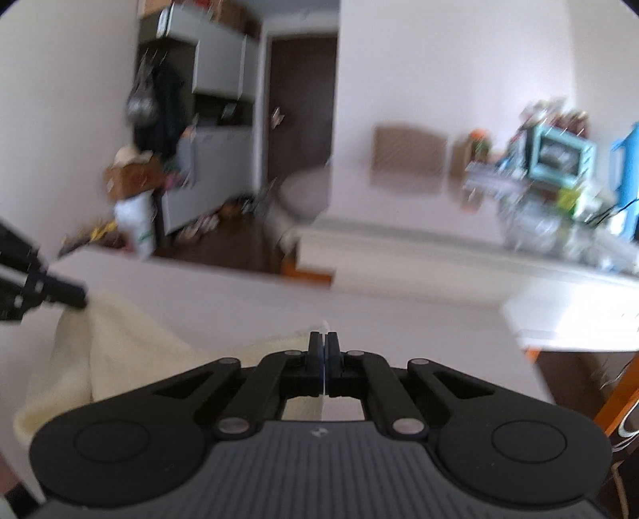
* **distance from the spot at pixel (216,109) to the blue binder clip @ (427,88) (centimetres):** Not in this picture
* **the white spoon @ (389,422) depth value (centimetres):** No white spoon visible
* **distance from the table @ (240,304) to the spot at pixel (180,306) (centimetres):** 8
